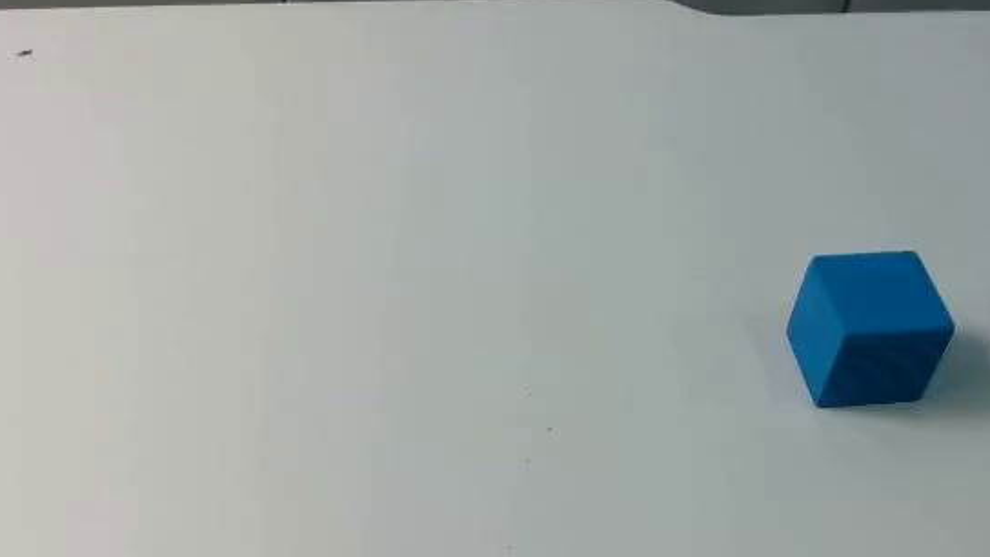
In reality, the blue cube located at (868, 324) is 3 inches wide.
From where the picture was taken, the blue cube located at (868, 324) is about 19 inches away.
